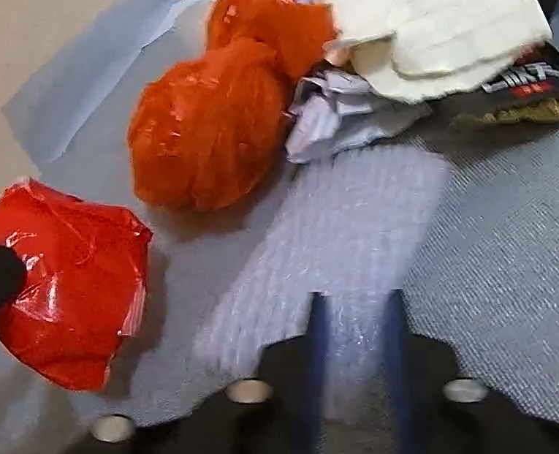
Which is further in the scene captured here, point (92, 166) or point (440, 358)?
point (92, 166)

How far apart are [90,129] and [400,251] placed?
293mm

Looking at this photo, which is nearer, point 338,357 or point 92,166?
point 338,357

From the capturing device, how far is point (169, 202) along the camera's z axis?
177 mm

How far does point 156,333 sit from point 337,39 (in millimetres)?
139

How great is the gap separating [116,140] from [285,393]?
26.2 cm

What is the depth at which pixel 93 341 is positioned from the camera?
15.2cm

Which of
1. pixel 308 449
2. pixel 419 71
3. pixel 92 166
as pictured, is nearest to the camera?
pixel 308 449

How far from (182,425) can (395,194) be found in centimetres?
10.8

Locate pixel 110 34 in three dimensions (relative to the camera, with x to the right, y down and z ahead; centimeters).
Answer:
(-16.4, -17.4, 37.2)

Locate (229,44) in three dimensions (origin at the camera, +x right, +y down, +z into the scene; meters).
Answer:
(-0.020, -0.067, 0.157)

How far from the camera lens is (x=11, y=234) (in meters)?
0.15

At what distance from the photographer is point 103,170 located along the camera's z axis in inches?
11.23

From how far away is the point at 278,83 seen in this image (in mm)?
160

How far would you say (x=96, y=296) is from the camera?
0.16 m

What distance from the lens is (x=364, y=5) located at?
0.536ft

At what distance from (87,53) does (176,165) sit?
0.28 metres

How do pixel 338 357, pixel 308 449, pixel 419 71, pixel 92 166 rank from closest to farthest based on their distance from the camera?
pixel 308 449 < pixel 338 357 < pixel 419 71 < pixel 92 166

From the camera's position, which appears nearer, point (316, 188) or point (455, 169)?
point (455, 169)

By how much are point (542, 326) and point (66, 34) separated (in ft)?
1.32

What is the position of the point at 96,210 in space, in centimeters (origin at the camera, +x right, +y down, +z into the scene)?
(-7.5, -0.6, 17.3)

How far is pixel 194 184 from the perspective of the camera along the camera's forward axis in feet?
0.53

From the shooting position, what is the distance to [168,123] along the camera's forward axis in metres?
0.15
